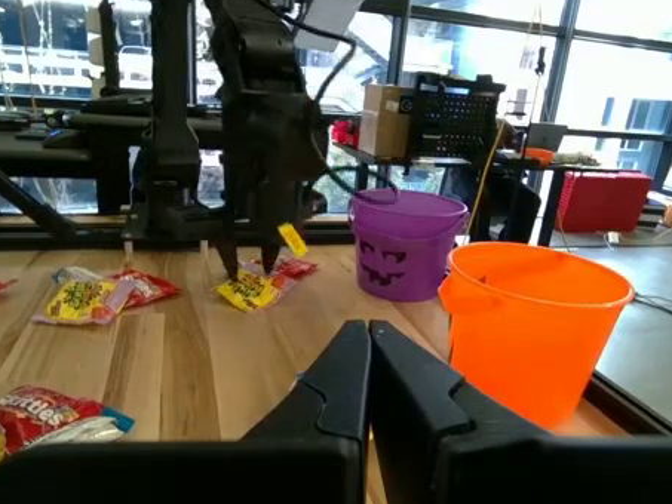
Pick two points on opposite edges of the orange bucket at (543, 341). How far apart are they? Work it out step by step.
Actual size ~ 12.8 cm
Opposite edges: (444, 280), (597, 358)
Apparent size = sqrt((597 - 444)**2 + (358 - 280)**2) = 172 px
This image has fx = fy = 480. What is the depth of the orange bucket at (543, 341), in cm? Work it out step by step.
Depth = focal length * actual size / apparent size = 480 * 12.8 / 172 = 35.7 cm
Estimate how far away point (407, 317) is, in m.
0.56
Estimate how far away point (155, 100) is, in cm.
64.7
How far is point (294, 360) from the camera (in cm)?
45.9
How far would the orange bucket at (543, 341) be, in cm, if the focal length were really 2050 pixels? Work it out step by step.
Depth = focal length * actual size / apparent size = 2050 * 12.8 / 172 = 152.6 cm
